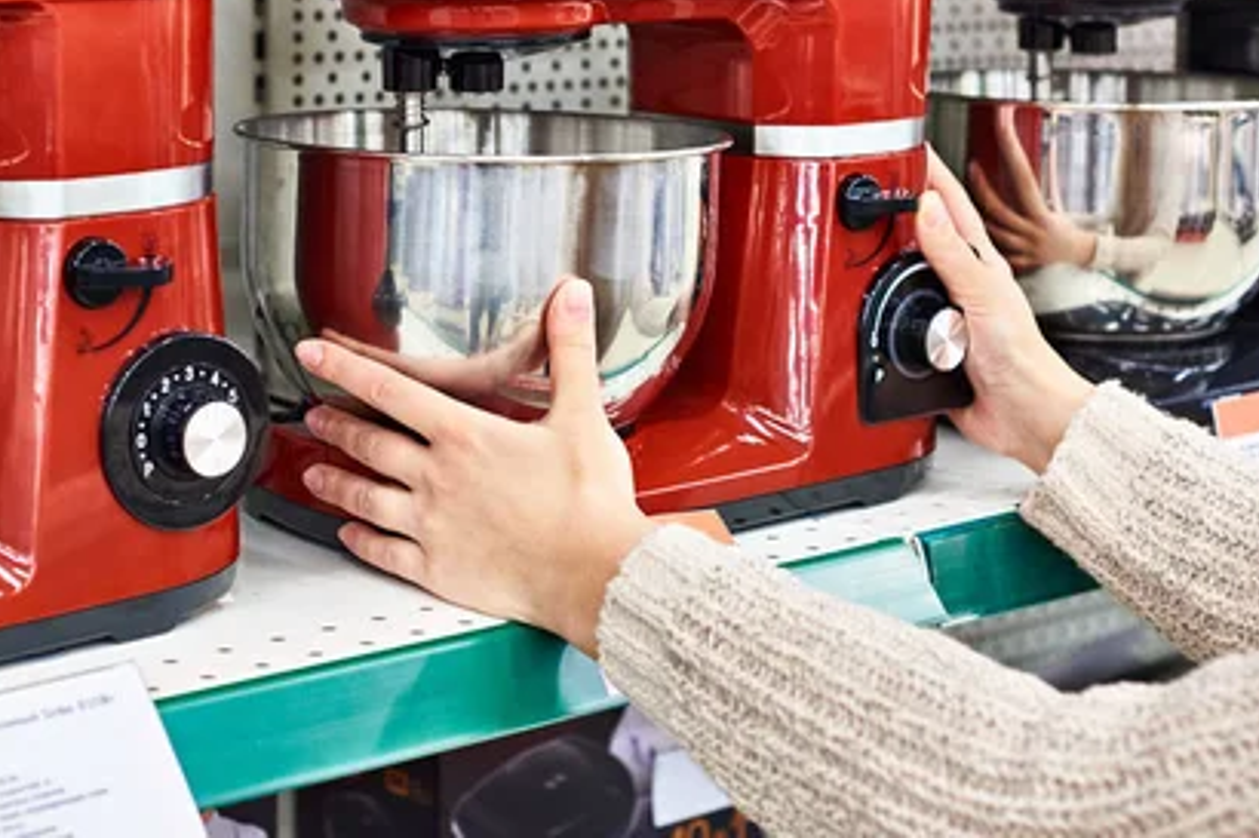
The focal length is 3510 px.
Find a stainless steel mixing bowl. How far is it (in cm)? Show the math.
Pixel: (477, 247)
Edges: (244, 247), (710, 247)
Apparent size = 710 - 244 = 466 px
Real size: about 20.8 cm
Distance = focal length * real size / apparent size = 3510 * 20.8 / 466 = 156.7 cm
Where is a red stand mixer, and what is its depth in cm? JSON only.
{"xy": [713, 19], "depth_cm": 171.4}
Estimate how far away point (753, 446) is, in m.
1.68
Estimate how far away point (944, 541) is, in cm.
168.1
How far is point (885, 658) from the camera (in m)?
1.44
